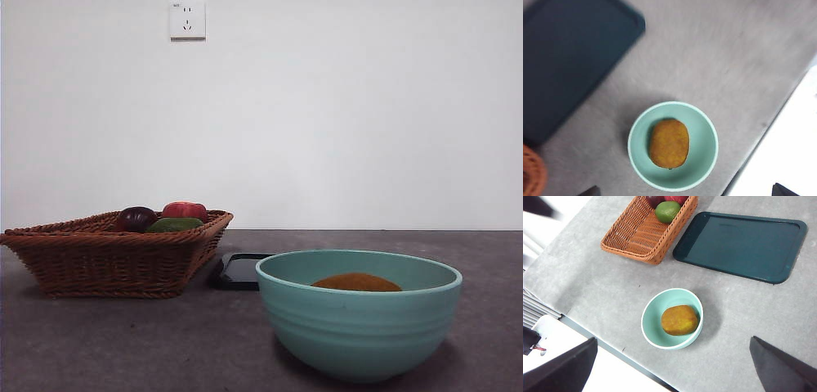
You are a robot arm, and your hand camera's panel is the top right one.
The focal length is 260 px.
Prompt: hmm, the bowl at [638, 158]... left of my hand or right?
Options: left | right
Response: left

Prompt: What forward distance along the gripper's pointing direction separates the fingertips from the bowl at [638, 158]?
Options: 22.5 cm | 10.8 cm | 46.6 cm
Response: 22.5 cm

